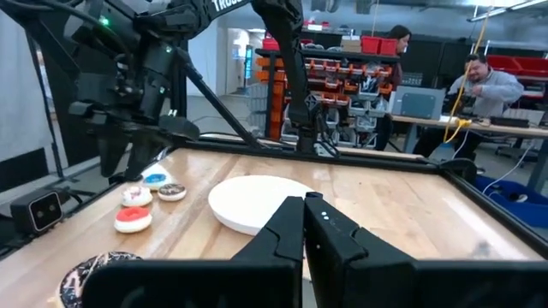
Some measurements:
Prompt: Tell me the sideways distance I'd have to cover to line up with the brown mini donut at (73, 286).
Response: Approximately 8.0 inches left.

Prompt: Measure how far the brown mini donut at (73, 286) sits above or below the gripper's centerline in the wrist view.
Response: That's 6.0 inches down, gripper frame.

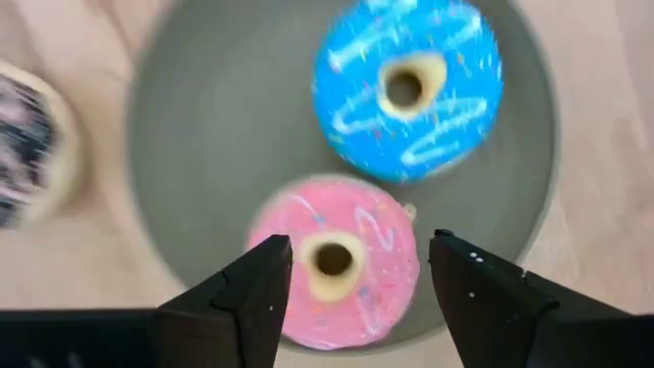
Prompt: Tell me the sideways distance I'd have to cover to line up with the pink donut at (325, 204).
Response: Approximately 0.5 inches left.

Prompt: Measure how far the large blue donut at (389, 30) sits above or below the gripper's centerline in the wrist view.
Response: That's 2.7 inches up, gripper frame.

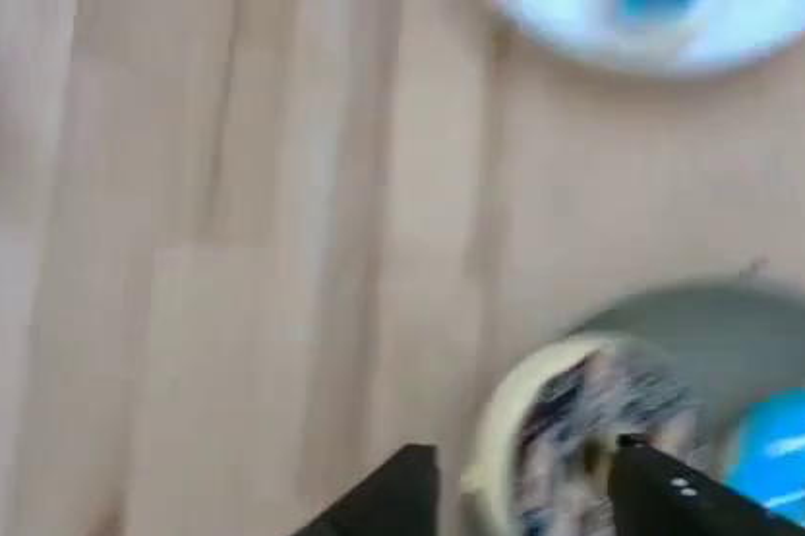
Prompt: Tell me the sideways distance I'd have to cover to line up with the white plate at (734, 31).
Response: Approximately 3.7 inches right.

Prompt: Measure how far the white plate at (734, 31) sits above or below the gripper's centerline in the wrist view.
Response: That's 3.4 inches up, gripper frame.

